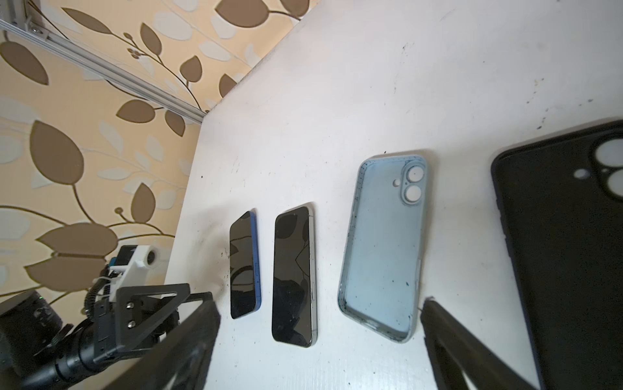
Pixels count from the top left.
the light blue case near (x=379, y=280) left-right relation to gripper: Right.
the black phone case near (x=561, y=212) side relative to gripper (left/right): Right.
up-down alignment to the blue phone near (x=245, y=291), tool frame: 18.6 cm down.
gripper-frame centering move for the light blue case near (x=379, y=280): 5.8 cm to the right, then 7.6 cm down.
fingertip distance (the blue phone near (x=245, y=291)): 27.3 cm.
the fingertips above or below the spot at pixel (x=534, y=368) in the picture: Above.
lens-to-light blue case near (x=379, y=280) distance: 20.5 cm.
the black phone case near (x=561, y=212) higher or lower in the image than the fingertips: Higher.
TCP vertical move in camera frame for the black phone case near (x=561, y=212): Up.
